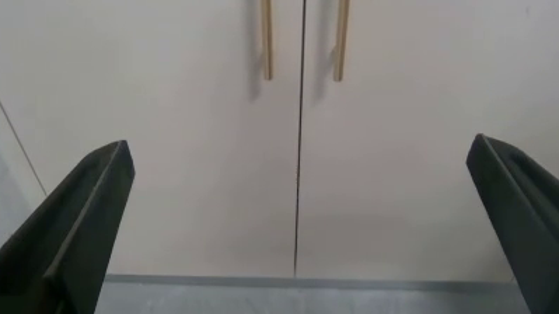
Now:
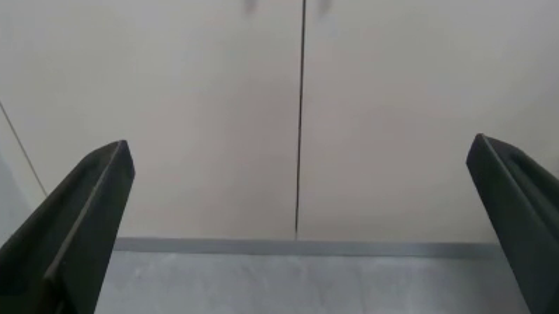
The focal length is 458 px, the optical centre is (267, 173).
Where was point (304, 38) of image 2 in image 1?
[302, 119]
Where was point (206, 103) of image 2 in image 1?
[215, 168]
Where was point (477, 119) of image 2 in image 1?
[455, 182]
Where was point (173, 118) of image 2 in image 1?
[185, 180]
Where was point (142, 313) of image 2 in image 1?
out of view
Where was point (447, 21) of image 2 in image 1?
[426, 107]
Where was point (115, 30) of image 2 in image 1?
[136, 111]
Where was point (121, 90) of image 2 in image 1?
[140, 158]
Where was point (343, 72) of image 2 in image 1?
[336, 145]
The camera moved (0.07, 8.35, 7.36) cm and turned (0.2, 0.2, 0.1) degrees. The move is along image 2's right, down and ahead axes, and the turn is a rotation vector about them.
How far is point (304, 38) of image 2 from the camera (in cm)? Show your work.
Same point in image 1: (302, 119)
Lens distortion: small
With the camera's turn undone = (302, 119) rotated by (-0.2, -0.2, -0.1) degrees = (300, 121)
Parallax in y = 121 - 38 = 83 px
Pixels from centre = 121 - 173 = -52 px
Depth = (focal length × move down - pixels from centre × move ahead) / parallax = (458 × 8.35 - (-52) × 7.36) / 83 = (3824.3 - (-382.72)) / 83 = 4207.02 / 83 = 50.7 cm
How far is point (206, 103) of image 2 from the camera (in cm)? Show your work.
Same point in image 1: (215, 168)
Lens distortion: small
With the camera's turn undone = (215, 168) rotated by (-0.2, -0.2, -0.1) degrees = (213, 170)
Parallax in y = 170 - 103 = 67 px
Pixels from centre = 170 - 173 = -3 px
Depth = (focal length × move down - pixels from centre × move ahead) / parallax = (458 × 8.35 - (-3) × 7.36) / 67 = (3824.3 - (-22.08)) / 67 = 3846.38 / 67 = 57.4 cm
